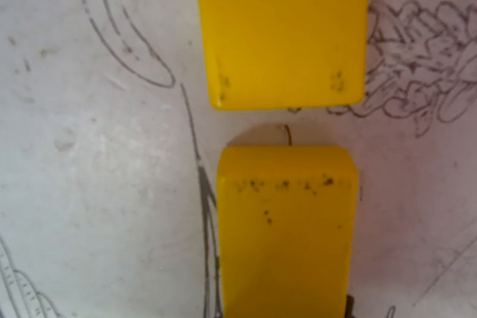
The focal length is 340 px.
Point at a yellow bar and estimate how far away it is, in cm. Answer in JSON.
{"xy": [285, 189], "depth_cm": 7.1}
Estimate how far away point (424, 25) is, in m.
0.076
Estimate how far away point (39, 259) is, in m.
0.092
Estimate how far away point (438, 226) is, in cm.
9.5
